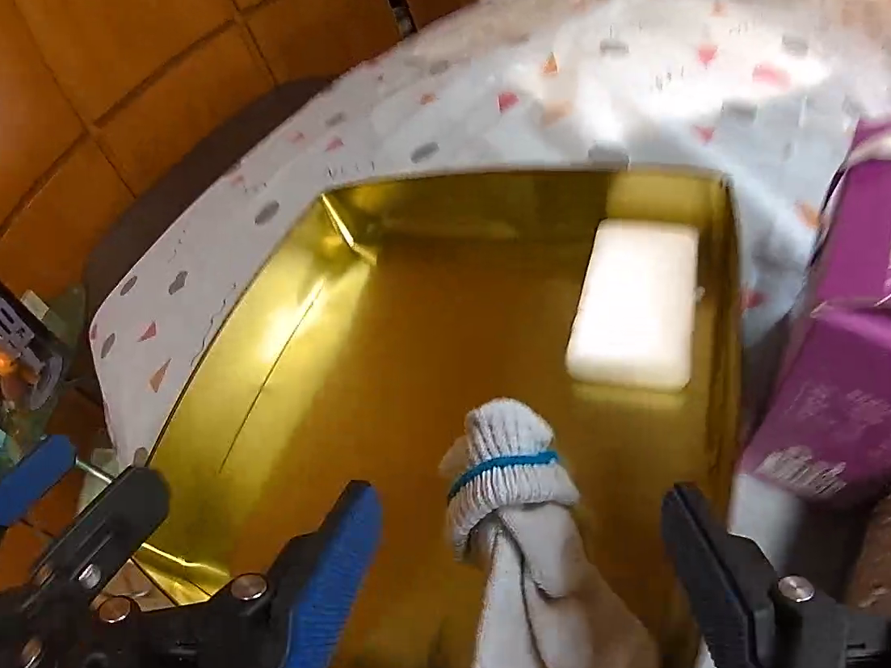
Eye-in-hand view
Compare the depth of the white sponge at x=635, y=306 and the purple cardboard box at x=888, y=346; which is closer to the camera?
the purple cardboard box
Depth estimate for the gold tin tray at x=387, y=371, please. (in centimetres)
28.1 cm
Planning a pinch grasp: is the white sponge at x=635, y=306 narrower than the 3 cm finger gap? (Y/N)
N
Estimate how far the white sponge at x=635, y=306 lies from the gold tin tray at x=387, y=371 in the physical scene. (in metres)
0.144 m
